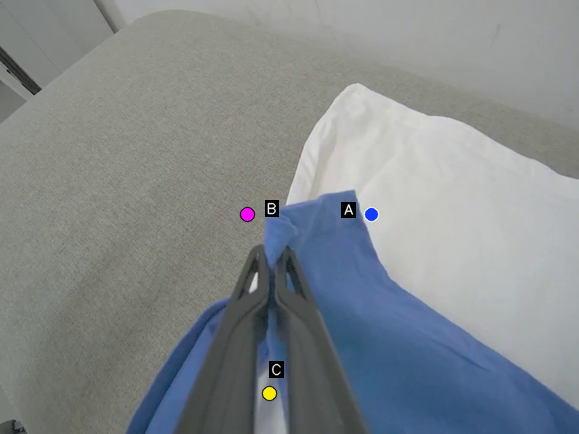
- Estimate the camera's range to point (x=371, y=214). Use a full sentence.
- Point (x=371, y=214) appears at a camera distance of 0.233 meters.
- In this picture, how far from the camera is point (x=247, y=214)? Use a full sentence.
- The estimated depth of point (x=247, y=214) from the camera is 0.242 meters.
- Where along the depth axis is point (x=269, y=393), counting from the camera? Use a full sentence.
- In camera coordinates, point (x=269, y=393) has a depth of 0.179 meters.
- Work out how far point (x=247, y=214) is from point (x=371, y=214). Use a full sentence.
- Point (x=371, y=214) lies at a distance from point (x=247, y=214) of about 0.097 meters.
